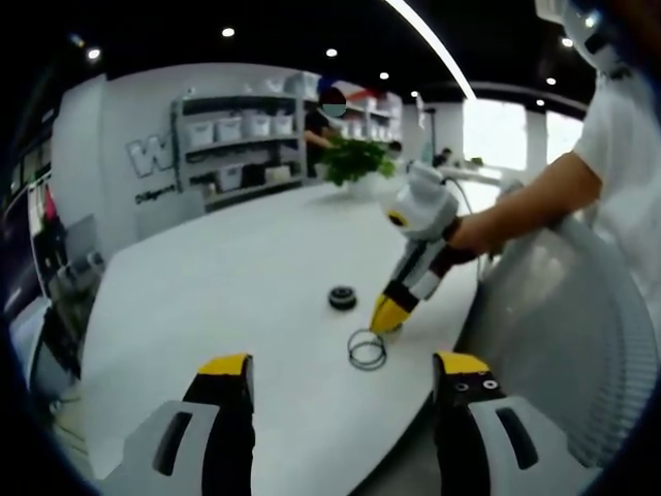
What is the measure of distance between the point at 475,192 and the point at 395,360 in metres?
1.336

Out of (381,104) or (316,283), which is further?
(381,104)

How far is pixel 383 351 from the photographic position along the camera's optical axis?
244mm

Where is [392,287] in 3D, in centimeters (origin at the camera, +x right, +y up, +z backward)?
(7.0, -4.2, -27.1)

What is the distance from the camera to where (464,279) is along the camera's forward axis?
367 millimetres

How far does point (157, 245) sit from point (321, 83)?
3.616 meters

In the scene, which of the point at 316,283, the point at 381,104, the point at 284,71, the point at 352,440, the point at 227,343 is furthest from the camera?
the point at 381,104

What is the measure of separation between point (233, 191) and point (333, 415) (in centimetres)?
234.9

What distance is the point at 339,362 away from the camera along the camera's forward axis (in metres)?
0.238

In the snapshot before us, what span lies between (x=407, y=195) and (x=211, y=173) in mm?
2726

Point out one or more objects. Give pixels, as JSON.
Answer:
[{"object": "back wall", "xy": [115, 124]}]

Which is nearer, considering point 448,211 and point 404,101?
point 448,211

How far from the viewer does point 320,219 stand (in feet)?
2.424

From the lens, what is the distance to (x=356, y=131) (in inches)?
133.23

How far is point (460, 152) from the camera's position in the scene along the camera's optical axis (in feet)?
13.832

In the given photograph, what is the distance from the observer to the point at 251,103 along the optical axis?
2.025 metres

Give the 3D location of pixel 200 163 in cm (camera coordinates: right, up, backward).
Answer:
(-161.9, 107.2, -207.9)

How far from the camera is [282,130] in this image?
7.233 ft
